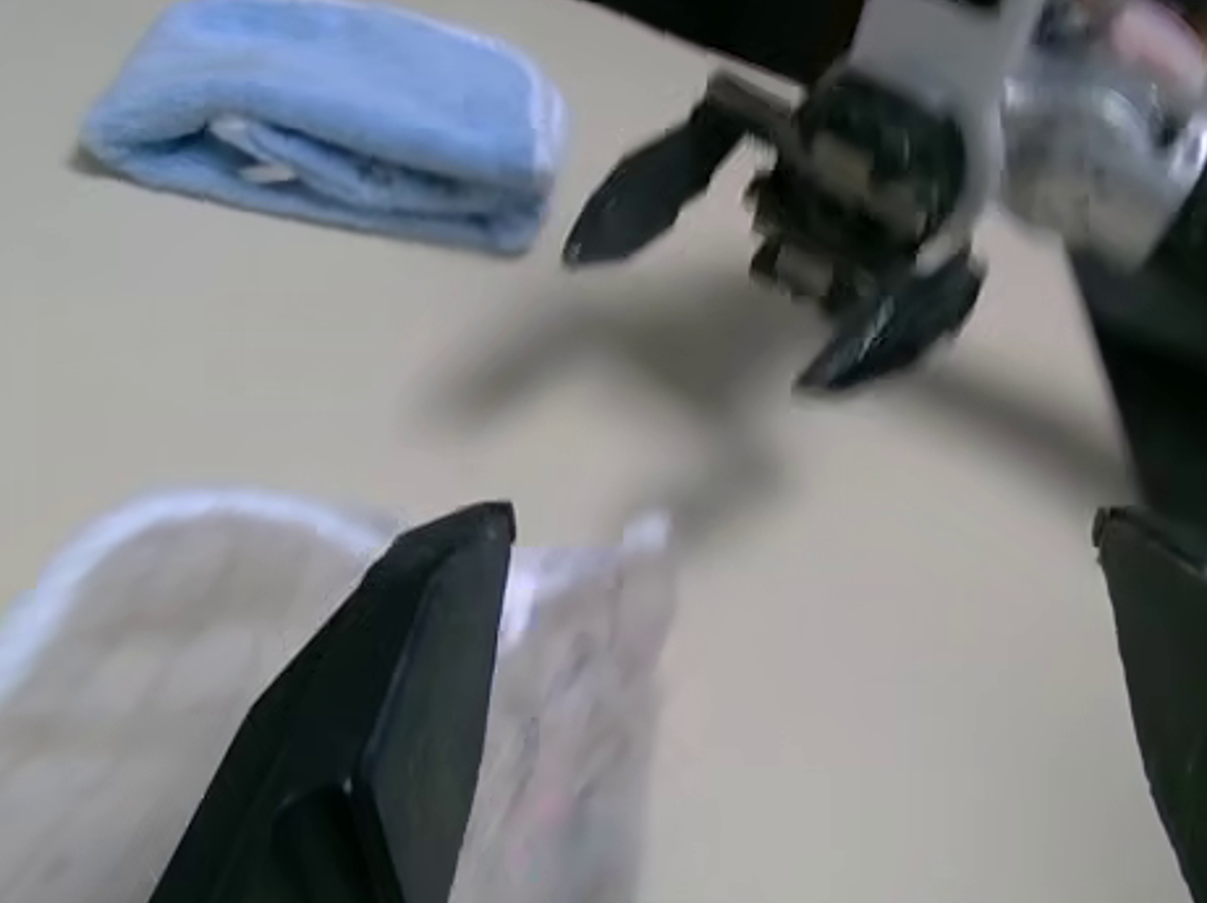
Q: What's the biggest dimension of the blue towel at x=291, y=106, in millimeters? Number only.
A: 161
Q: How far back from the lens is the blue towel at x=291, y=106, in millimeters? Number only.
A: 386
